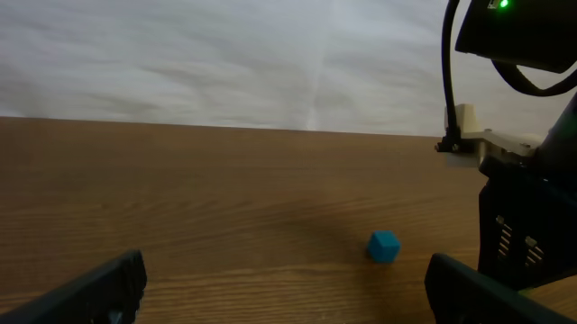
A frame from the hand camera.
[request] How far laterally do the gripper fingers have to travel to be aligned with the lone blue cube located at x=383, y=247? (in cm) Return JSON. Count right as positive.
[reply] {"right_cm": 10.7}
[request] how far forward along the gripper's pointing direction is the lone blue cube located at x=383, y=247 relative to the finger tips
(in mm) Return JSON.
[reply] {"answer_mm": 200}
